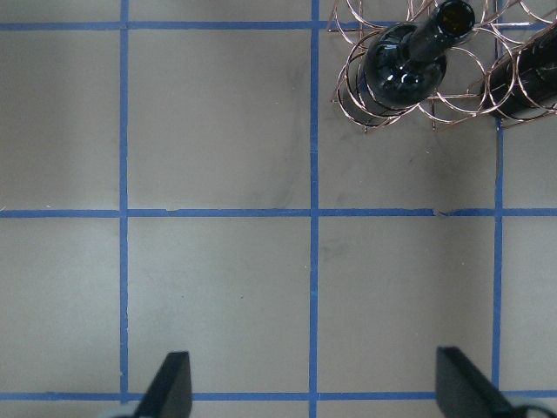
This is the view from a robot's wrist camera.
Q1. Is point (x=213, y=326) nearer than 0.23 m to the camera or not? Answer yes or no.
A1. no

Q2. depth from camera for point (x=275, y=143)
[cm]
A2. 51.2 cm

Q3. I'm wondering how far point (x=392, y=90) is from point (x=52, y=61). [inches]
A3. 16.8 in

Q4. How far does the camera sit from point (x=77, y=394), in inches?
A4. 20.5 in

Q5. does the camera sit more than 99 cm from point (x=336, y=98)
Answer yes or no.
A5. no

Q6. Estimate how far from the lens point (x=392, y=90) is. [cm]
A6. 35.2 cm

